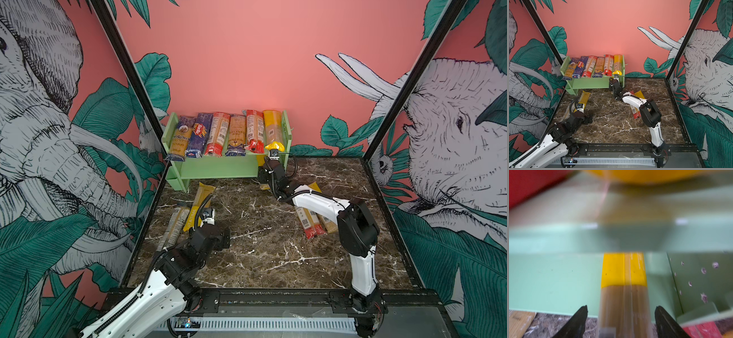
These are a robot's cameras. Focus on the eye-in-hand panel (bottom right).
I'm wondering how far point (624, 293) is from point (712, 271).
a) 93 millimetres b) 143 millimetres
a
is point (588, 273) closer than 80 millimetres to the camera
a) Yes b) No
b
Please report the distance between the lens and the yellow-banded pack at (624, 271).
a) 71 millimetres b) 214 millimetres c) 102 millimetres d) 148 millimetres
d
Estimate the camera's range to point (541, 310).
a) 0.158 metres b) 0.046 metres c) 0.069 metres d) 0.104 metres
a
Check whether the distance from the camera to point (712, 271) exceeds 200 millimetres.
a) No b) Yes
a
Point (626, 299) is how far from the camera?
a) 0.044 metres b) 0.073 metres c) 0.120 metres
c
